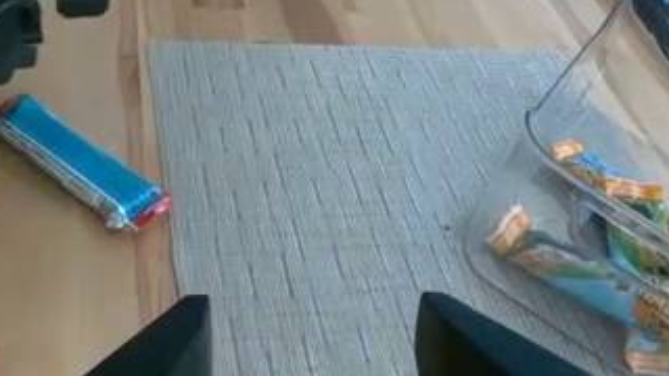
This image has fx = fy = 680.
[request] Quick sanity check: the point at (333, 115) more than 32 in out from the camera?
[reply] No.
[request] closest to cam between the point at (95, 266) and the point at (337, 203)?
[reply] The point at (95, 266).
[request] I need to know which is nearer the camera, the point at (448, 15) or the point at (57, 166).
[reply] The point at (57, 166).
